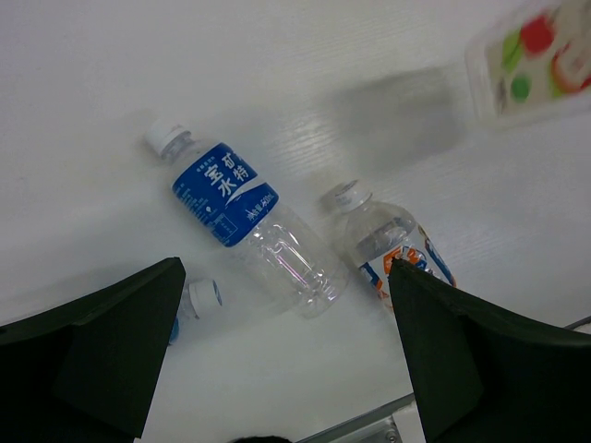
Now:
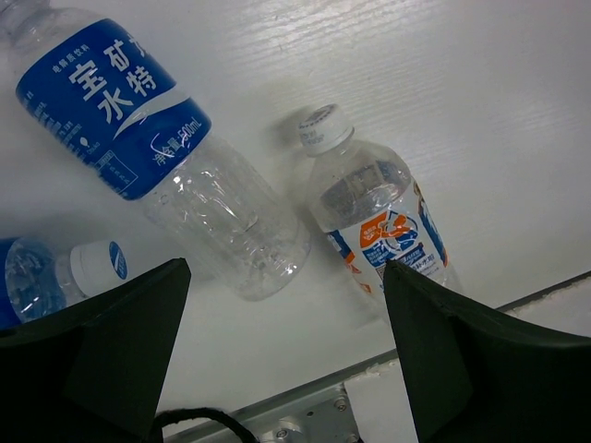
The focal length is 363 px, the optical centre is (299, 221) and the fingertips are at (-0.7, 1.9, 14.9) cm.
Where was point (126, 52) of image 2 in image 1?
[232, 158]
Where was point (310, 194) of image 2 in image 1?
[346, 240]
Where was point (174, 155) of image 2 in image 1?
[259, 214]
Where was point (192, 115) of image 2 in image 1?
[268, 191]
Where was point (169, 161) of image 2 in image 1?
[256, 217]
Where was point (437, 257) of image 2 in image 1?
[446, 281]
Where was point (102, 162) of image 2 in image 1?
[217, 221]
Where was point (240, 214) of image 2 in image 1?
[301, 254]
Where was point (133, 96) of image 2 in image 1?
[237, 181]
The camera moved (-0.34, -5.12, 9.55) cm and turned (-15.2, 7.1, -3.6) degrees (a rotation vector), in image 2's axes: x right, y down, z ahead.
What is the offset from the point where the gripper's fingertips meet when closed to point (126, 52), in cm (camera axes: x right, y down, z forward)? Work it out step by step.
In image 1: (232, 158)
Lens distortion: small
Corrected for the turn = (232, 158) rotated by (15.2, -7.1, 3.6) degrees = (183, 41)
Disparity in x = 183 - 126 = 57 px
Pixels from centre = 183 - 299 = -116 px
Depth = (focal length * move right - pixels from centre * move ahead) / disparity = (363 * (-0.34) - (-116) * 9.55) / 57 = (-123.42 - (-1107.8)) / 57 = 984.38 / 57 = 17.3 cm
Right of the camera ~ -8.3 cm
Down from the camera ~ -8.2 cm
From the fingertips = (right, down, depth) - fingertips = (-8.3, -8.2, 17.3) - (-0.7, 1.9, 14.9) = (-7.6, -10.1, 2.4) cm
Would closing now pinch that exact spot? no
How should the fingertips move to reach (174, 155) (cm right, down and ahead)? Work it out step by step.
In image 1: (259, 214)
Lens distortion: small
Corrected for the turn = (259, 214) rotated by (15.2, -7.1, 3.6) degrees = (213, 109)
Disparity in y = 109 - 155 = -46 px
Pixels from centre = 109 - 221 = -112 px
Depth = (focal length * move down - pixels from centre * move ahead) / disparity = (363 * (-5.12) - (-112) * 9.55) / (-46) = (-1858.56 - (-1069.6)) / (-46) = -788.96 / (-46) = 17.2 cm
Right of the camera = (x - centre x) * depth / focal length = (174 - 299) * 17.2 / 363 = -5.9 cm
Down from the camera = (y - centre y) * depth / focal length = (155 - 221) * 17.2 / 363 = -3.1 cm
From the fingertips = (right, down, depth) - fingertips = (-5.9, -3.1, 17.2) - (-0.7, 1.9, 14.9) = (-5.2, -5.0, 2.3) cm
Would closing now pinch that exact spot? no
